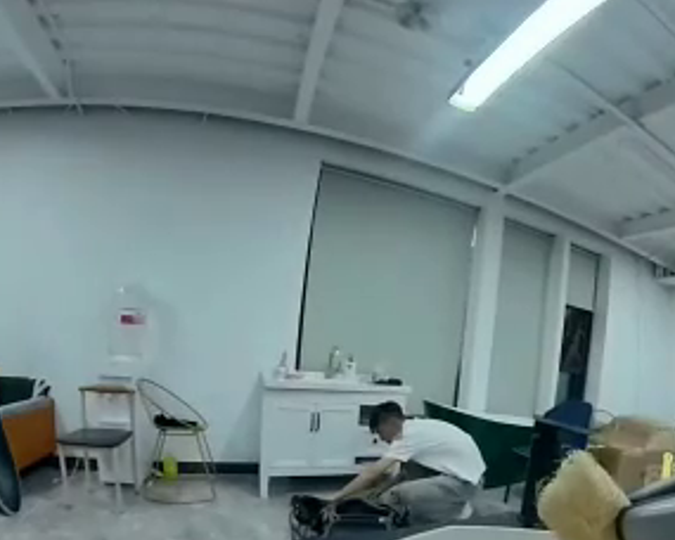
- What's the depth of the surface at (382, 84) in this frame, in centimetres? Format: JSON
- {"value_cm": 263.2}
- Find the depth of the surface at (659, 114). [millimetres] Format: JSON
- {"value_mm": 1710}
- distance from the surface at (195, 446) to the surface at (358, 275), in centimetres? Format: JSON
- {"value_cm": 190.9}
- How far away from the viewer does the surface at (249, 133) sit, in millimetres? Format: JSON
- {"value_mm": 3126}
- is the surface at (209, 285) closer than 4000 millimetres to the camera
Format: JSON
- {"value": true}
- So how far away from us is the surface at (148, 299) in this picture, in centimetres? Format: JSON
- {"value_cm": 271.5}
